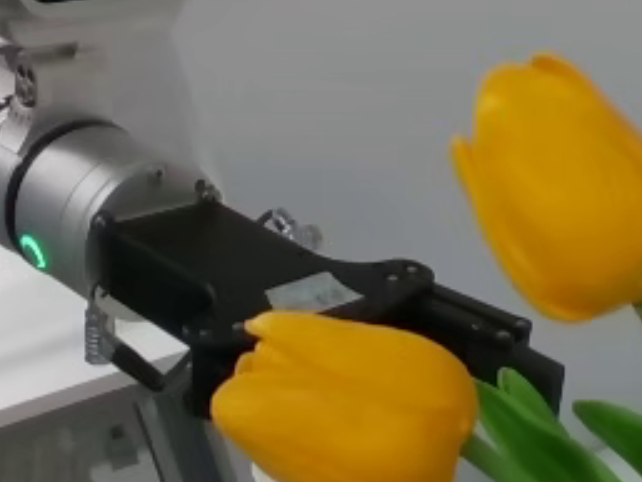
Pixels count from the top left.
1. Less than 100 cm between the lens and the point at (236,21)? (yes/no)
Yes
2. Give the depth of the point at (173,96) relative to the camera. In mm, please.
766 mm
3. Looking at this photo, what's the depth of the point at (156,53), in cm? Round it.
75 cm
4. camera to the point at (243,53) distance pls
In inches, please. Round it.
30 in
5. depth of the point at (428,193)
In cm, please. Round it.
80 cm
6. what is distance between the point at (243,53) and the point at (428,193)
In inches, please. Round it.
5 in
